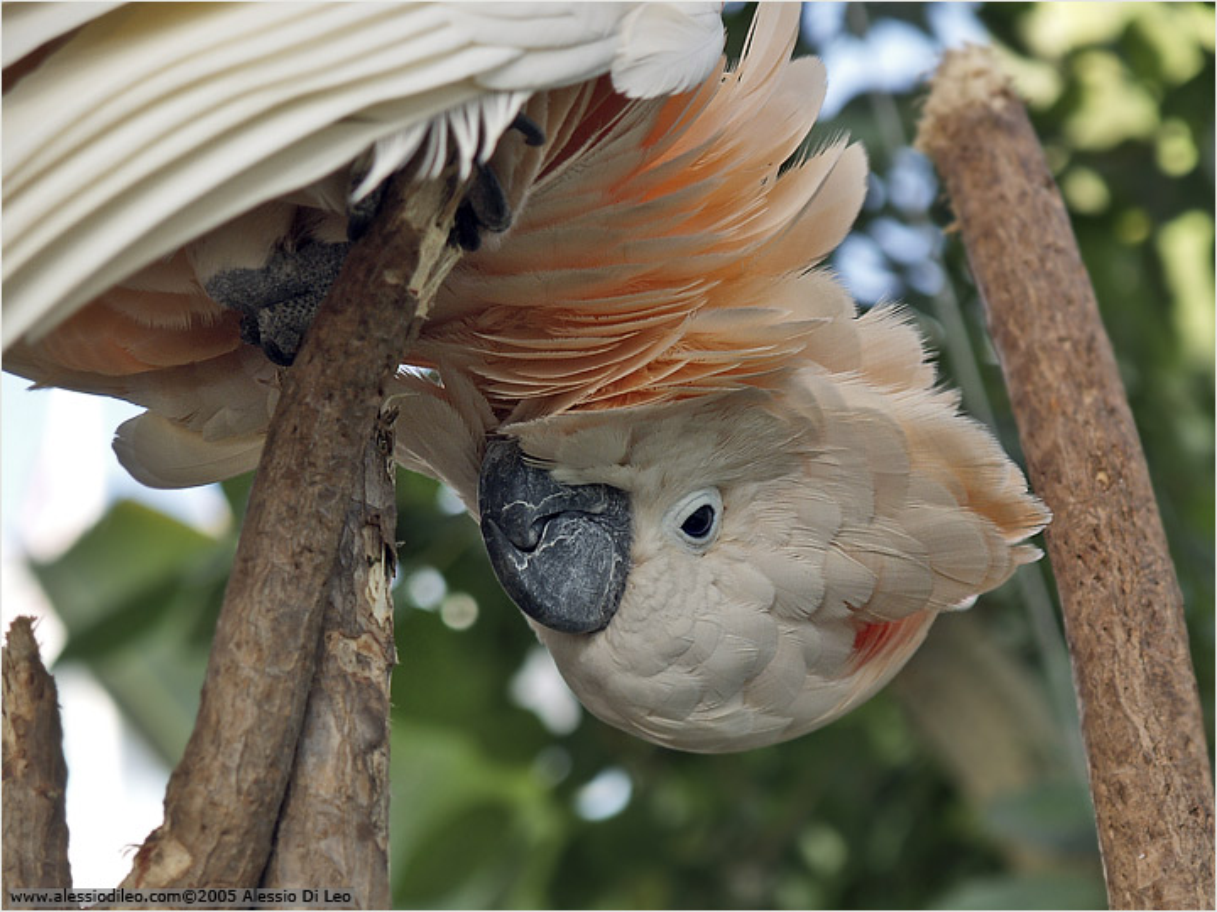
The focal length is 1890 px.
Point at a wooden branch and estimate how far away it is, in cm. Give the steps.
Pixel: (1080, 495)
Edges: (972, 49), (1189, 907)
Size in pixels = sqrt((1189 - 972)**2 + (907 - 49)**2) = 885 px
Real size ~ 22.0 cm
Distance = focal length * real size / size in pixels = 1890 * 22.0 / 885 = 47.0 cm
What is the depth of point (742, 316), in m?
0.41
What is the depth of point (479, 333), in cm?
42.0
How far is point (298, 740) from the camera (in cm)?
37.3
